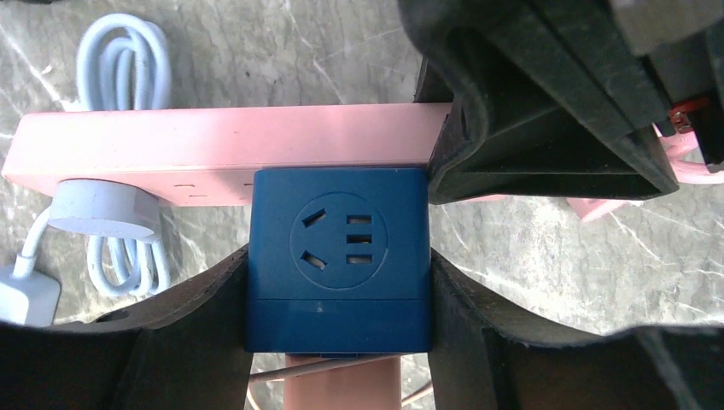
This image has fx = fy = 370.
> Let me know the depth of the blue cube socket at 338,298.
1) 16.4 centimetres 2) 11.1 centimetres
2
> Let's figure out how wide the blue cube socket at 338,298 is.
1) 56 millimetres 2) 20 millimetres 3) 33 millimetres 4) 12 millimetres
1
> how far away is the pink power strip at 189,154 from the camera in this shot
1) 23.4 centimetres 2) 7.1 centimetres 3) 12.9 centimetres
3
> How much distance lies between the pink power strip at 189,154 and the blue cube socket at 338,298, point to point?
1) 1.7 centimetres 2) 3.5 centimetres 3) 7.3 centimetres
3
